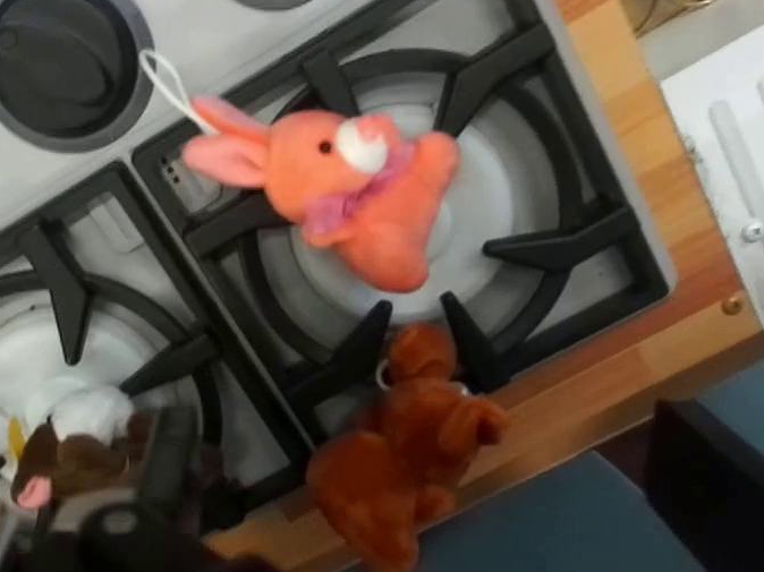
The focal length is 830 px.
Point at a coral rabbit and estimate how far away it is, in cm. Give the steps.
Position in the image: (314, 167)
Opposite edges: (183, 147), (435, 218)
Span in pixels = sqrt((435 - 183)^2 + (218 - 147)^2) = 262 px
Real span: about 7.8 cm
Depth = focal length * real span / span in pixels = 830 * 7.8 / 262 = 24.7 cm
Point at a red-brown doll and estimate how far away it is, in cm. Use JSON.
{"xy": [410, 435], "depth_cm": 27.0}
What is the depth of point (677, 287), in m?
0.310
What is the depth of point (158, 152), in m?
0.273
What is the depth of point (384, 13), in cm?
25.7
